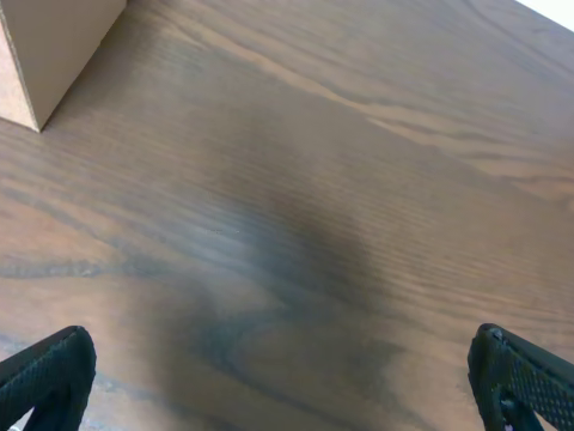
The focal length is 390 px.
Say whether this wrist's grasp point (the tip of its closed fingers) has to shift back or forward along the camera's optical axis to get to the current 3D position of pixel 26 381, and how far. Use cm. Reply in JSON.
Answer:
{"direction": "back", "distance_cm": 2.0}

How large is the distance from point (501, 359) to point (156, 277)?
0.184 metres

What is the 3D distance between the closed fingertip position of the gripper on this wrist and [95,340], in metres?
0.143

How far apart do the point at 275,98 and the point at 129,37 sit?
0.387 feet

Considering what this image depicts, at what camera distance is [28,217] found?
0.685ft

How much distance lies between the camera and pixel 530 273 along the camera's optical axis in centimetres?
32.7

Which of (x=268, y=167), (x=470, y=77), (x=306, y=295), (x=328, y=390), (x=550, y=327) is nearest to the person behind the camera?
(x=328, y=390)

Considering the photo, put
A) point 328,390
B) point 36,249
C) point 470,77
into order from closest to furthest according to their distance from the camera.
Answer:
point 36,249, point 328,390, point 470,77

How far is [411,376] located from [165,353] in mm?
154

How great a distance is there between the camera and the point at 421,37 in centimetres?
42.2

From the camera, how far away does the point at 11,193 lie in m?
0.211

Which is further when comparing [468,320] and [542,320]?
[542,320]

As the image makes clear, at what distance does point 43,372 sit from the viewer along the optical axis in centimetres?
7.9

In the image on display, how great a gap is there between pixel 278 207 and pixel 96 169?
11.8 centimetres

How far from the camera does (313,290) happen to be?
252mm

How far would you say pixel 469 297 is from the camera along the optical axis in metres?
0.293

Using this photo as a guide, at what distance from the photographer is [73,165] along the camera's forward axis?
0.754ft

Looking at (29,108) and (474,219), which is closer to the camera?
(29,108)

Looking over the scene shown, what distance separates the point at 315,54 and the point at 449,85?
151 mm

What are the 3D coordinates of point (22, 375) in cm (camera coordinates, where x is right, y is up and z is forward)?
(-5.1, -3.1, 7.3)

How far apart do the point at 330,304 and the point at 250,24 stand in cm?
24.7

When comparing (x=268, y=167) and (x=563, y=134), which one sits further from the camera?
(x=563, y=134)

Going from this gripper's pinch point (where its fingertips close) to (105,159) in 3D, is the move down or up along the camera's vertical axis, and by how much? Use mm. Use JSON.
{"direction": "up", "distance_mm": 69}

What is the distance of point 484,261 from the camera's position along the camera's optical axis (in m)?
0.315

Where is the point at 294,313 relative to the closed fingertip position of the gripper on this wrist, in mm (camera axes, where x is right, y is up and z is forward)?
(7, -26, 145)

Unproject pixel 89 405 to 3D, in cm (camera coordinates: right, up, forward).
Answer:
(-9.6, -9.2, 18.4)

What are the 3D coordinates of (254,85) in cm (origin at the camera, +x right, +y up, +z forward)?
(-2.6, 10.3, 30.8)
